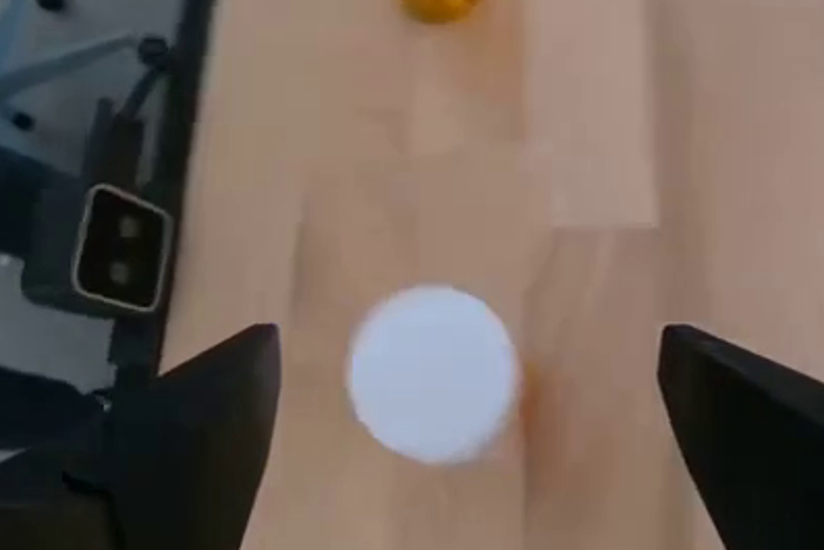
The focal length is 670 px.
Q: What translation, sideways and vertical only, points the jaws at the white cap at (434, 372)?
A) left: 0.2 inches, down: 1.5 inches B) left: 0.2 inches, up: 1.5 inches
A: A)
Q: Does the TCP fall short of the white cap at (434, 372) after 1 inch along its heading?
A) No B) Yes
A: B)
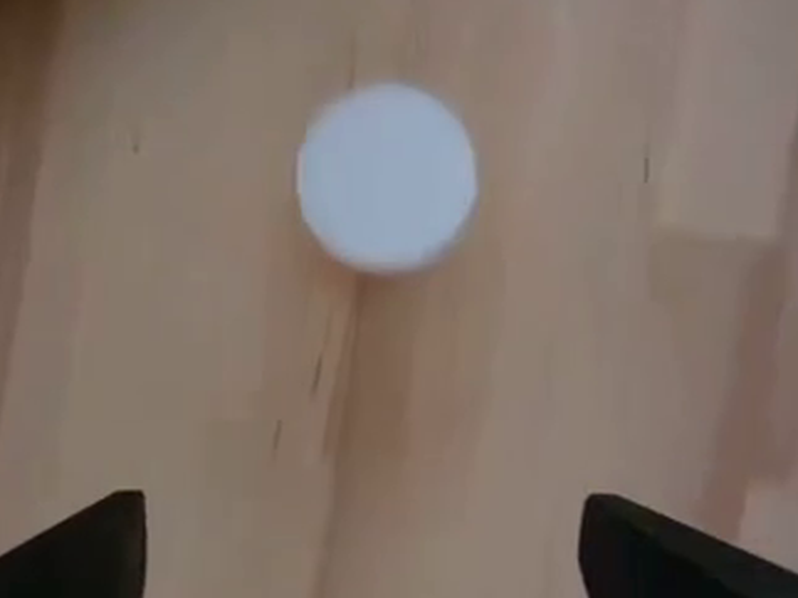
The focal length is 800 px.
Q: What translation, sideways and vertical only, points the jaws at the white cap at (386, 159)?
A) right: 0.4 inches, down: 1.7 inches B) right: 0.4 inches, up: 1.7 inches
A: B)
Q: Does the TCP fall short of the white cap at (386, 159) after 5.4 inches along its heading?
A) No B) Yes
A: A)
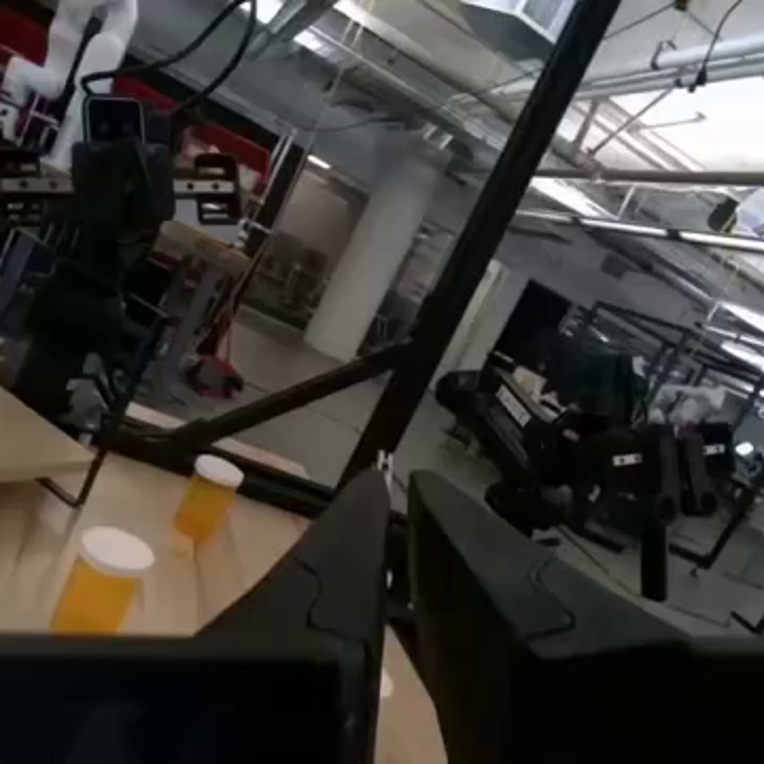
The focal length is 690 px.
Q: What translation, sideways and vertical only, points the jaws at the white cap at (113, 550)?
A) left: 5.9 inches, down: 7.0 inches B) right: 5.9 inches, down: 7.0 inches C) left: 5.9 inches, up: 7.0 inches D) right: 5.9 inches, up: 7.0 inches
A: A)
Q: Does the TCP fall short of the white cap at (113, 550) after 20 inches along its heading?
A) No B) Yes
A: A)
